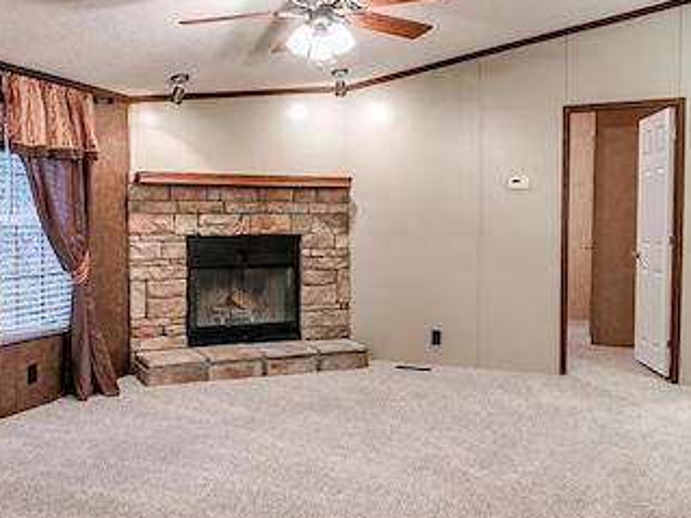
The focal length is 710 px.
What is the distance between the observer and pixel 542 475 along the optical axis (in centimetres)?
362

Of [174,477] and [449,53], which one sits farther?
[449,53]

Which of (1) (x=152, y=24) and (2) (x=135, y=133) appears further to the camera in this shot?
(2) (x=135, y=133)

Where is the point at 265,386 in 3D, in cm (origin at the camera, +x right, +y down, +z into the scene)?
(-60, 93, 518)

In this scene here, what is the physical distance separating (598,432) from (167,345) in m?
3.15

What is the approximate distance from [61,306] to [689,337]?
4412 millimetres

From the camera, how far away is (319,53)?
3.36 metres

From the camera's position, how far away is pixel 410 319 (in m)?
6.08

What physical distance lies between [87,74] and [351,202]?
2.50 m

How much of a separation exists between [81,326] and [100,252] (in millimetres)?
694

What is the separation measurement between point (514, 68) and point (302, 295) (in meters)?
2.47

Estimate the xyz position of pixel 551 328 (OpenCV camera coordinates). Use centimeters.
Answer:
(151, 52, 570)

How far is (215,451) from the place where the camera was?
12.4 feet

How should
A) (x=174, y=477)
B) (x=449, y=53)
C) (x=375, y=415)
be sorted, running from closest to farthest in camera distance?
1. (x=174, y=477)
2. (x=375, y=415)
3. (x=449, y=53)

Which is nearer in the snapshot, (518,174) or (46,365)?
(46,365)

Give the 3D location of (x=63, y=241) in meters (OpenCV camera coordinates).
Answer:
(-1.98, -0.12, 4.74)

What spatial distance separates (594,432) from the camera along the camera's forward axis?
170 inches

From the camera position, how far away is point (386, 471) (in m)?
3.58

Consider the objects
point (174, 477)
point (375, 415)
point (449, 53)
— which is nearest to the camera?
point (174, 477)

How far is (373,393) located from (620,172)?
12.3 feet

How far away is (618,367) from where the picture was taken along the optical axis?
19.8ft

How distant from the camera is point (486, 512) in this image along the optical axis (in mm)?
3149

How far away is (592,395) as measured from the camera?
515cm
